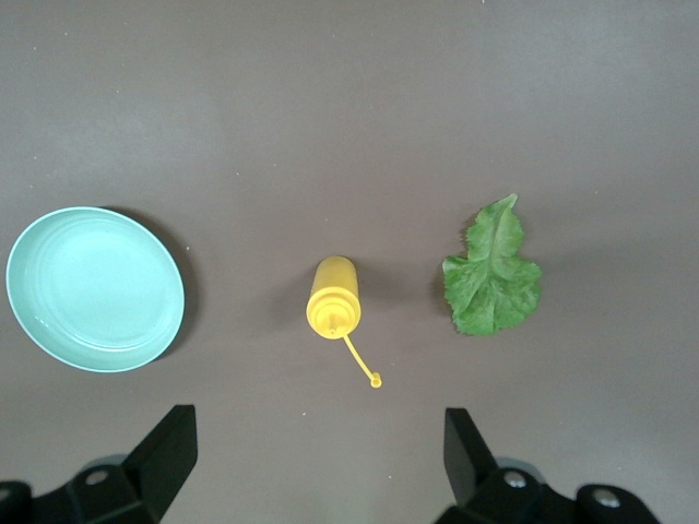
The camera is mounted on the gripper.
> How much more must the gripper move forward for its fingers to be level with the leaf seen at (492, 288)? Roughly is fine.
34 centimetres.
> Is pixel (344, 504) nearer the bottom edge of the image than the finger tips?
Yes.
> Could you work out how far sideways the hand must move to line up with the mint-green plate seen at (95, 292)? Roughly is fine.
29 centimetres to the left.
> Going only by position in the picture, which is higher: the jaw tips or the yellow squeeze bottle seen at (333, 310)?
The yellow squeeze bottle seen at (333, 310).
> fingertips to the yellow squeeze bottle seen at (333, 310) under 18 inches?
Yes.
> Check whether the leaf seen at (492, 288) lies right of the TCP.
Yes.
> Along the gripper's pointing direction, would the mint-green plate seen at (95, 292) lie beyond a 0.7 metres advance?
No.
